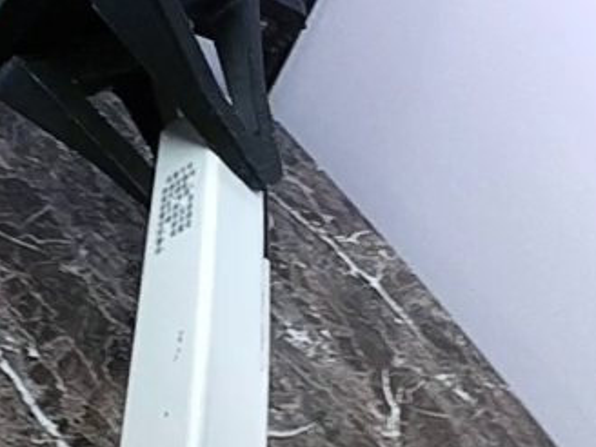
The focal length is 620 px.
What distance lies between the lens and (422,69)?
775mm

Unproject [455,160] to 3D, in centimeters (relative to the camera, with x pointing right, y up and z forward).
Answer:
(19.5, 7.4, 75.2)

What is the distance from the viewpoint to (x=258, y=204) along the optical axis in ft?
0.585

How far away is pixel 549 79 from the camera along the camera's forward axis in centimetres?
66.0

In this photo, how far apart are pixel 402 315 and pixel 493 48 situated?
0.327 meters

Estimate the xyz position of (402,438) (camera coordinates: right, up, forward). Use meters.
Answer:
(0.096, -0.187, 0.522)

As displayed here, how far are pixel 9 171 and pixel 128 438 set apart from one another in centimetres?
46.0

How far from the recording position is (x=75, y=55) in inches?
7.37

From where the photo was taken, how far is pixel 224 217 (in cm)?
16.4

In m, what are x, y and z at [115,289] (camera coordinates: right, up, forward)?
(-0.147, -0.055, 0.489)

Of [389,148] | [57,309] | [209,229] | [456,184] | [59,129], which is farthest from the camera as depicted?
[389,148]

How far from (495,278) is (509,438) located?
0.196 m

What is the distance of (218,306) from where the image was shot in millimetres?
148

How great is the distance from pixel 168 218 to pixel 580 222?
0.590 m

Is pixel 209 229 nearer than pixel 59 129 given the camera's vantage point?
Yes

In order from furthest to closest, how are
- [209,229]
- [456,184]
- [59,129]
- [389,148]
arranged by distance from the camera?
[389,148]
[456,184]
[59,129]
[209,229]

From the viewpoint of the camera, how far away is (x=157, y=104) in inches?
8.10

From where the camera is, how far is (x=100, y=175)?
594mm

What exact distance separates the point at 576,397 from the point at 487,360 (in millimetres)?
121

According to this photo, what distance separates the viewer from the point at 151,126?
20.5 centimetres

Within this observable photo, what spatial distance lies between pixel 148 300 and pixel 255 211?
0.129 feet

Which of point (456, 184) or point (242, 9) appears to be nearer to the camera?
point (242, 9)

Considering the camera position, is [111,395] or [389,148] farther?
[389,148]
